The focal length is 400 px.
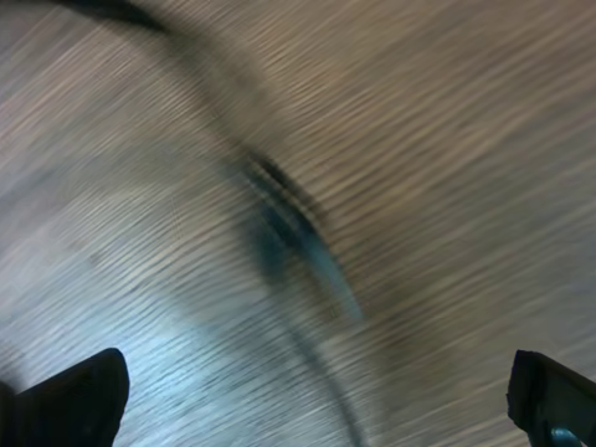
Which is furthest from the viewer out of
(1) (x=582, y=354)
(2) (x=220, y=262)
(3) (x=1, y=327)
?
(3) (x=1, y=327)

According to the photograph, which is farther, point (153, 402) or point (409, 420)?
point (153, 402)

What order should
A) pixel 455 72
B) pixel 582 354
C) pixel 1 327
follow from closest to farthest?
pixel 582 354 < pixel 455 72 < pixel 1 327

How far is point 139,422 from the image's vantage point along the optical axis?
0.160 metres

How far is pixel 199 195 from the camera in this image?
163mm

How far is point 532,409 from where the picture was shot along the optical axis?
0.281 feet

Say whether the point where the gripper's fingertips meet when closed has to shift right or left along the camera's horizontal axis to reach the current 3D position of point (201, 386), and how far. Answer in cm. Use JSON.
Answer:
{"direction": "left", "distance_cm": 4.2}

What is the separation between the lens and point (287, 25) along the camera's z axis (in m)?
0.159

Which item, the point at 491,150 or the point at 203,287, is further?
the point at 203,287

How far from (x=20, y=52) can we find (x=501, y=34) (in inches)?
8.65

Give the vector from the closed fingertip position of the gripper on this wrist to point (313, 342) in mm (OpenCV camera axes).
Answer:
(-1, 7, 46)

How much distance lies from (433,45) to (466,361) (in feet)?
0.354

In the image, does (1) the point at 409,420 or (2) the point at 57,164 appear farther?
(2) the point at 57,164

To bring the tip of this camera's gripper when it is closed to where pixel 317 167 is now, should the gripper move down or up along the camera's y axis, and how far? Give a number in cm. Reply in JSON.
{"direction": "up", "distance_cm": 5.5}

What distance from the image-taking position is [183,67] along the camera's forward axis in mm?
173

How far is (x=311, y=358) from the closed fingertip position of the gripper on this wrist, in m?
0.047

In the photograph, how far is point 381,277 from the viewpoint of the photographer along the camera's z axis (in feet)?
0.444

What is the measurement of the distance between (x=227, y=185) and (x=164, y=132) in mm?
39

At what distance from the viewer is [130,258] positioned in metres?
0.170

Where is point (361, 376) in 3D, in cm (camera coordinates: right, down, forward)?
(2.2, 5.1, 13.4)

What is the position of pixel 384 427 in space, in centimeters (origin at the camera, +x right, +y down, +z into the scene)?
(2.8, 6.7, 12.9)

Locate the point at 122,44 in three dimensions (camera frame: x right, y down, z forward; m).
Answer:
(-0.079, -0.081, 0.186)

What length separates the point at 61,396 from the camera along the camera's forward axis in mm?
74

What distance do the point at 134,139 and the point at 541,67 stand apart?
0.159m

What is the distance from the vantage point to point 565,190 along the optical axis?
12.0cm

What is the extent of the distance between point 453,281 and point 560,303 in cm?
3.2

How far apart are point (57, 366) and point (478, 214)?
179 millimetres
